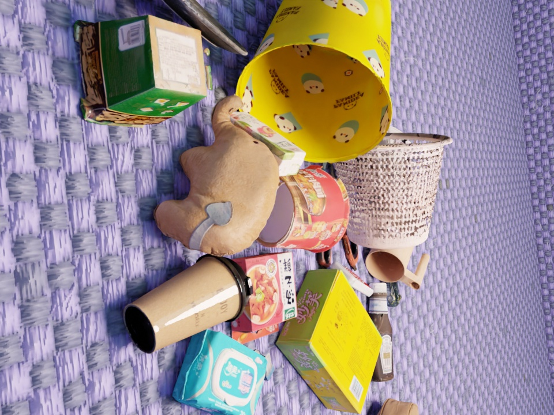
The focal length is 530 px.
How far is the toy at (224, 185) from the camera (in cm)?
68.7
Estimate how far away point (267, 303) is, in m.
0.765
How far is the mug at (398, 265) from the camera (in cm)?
111.9
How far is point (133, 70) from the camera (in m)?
0.549
